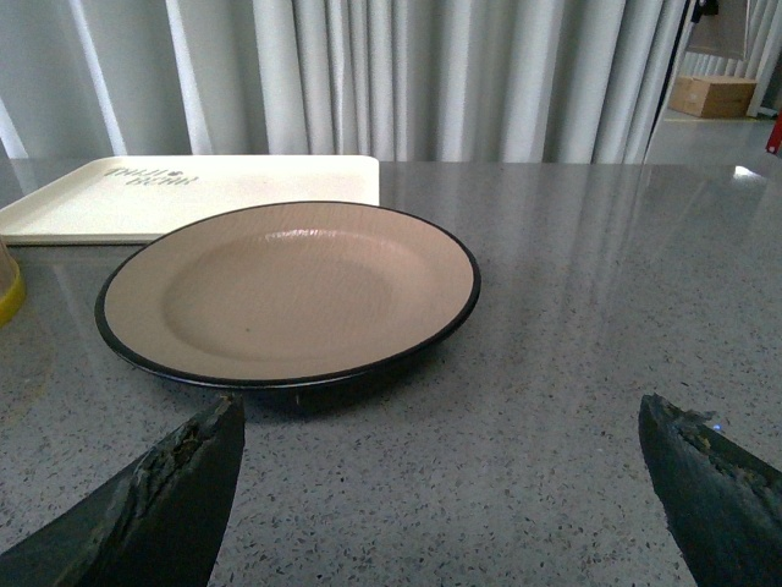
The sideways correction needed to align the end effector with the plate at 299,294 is 0.071 m left.
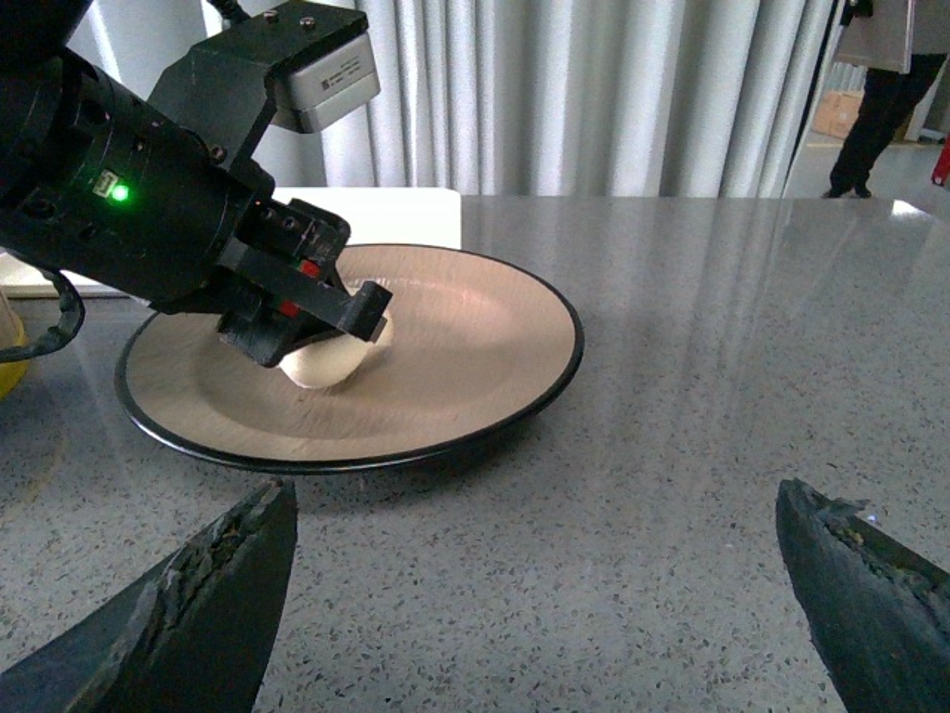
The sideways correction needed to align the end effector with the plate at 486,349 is 0.003 m left.
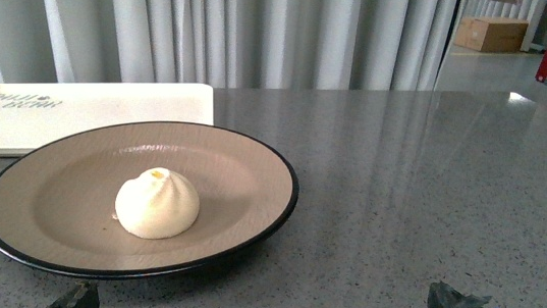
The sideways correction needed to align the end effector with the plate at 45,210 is 0.139 m left.
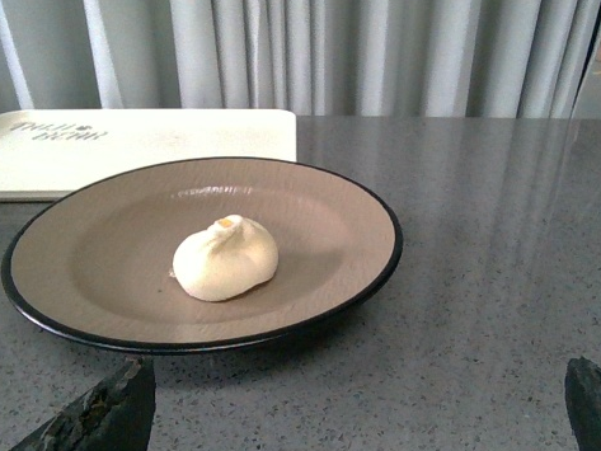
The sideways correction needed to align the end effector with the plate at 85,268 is 0.140 m left.
